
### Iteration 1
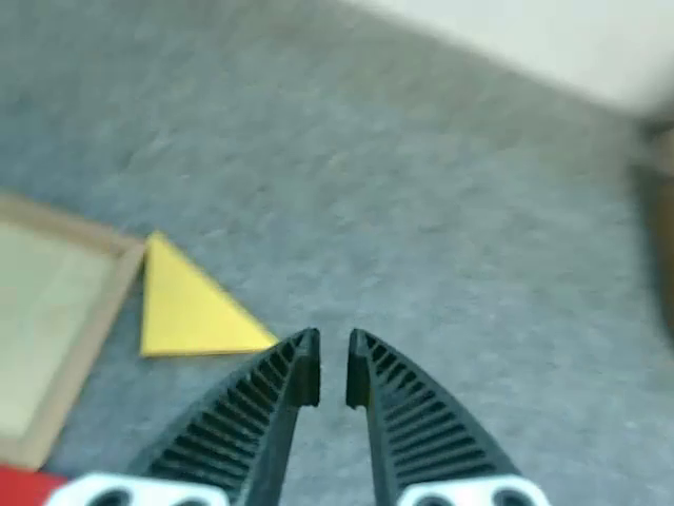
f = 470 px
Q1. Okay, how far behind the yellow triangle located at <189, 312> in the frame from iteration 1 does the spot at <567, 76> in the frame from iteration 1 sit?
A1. 7.2 inches

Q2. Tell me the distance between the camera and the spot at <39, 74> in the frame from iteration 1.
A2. 11.0 inches


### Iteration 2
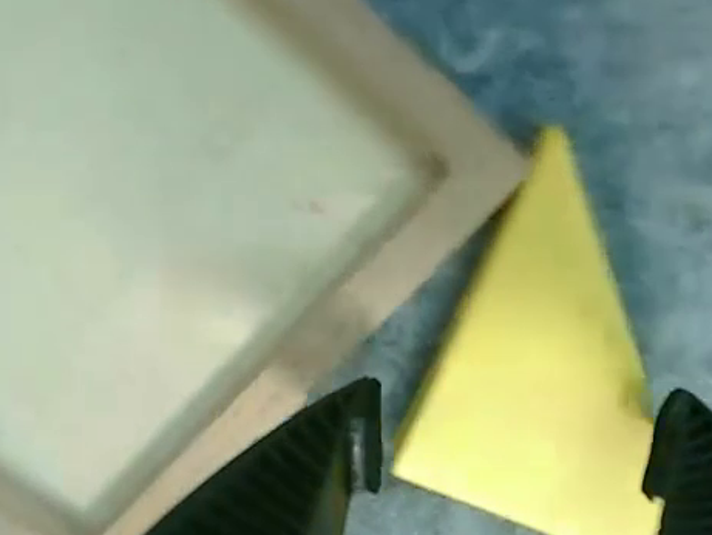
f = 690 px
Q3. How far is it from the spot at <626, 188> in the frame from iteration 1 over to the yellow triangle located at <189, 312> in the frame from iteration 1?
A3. 14.4 inches

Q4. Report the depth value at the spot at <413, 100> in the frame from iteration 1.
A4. 14.4 inches

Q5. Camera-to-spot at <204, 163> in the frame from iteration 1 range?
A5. 11.5 inches

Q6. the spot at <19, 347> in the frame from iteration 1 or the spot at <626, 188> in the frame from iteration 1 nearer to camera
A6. the spot at <19, 347> in the frame from iteration 1

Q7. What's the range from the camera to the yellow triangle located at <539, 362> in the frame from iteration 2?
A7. 5.0 inches

